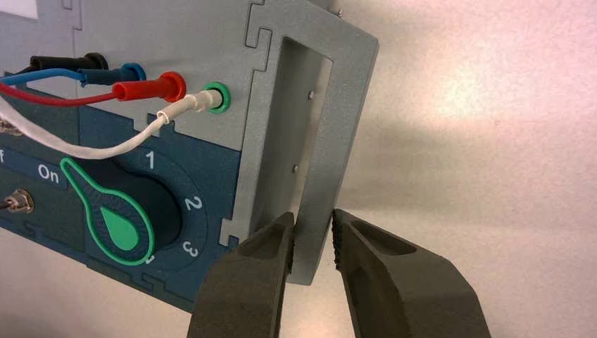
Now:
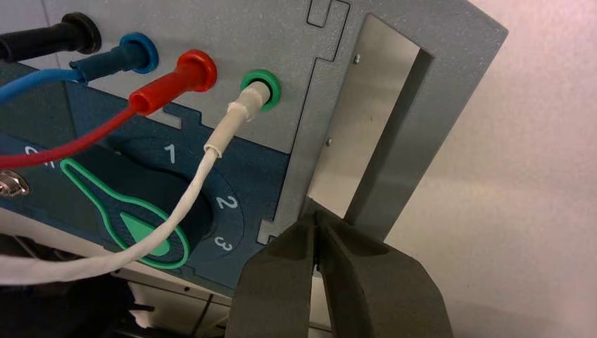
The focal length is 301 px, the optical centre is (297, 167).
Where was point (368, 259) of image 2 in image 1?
on the gripper
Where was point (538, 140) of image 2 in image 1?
[501, 250]
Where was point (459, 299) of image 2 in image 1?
out of view
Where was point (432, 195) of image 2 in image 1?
hidden
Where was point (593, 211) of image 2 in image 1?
[578, 314]
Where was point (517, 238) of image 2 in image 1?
out of view
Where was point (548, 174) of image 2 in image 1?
[521, 279]
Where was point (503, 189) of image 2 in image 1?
[487, 294]
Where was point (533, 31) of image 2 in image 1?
[468, 169]
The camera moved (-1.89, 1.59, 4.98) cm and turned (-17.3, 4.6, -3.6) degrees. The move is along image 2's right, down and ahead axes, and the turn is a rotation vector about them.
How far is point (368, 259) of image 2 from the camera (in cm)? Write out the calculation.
Match in image 1: it moves with the camera, so can't triangulate
Depth by eye ~ 8.6 cm
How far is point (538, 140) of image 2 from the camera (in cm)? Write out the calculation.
Match in image 1: (501, 250)
Lens distortion: small
Corrected for the turn = (501, 250) rotated by (17.3, -4.6, 3.6) degrees = (458, 166)
Shift in x = 458 - 538 = -80 px
Pixels from centre = 458 - 297 = 161 px
Depth = (focal length * move right - pixels from centre * move ahead) / shift = (301 * (-1.89) - 161 * 4.98) / (-80) = (-568.89 - 801.78) / (-80) = -1370.67 / (-80) = 17.1 cm
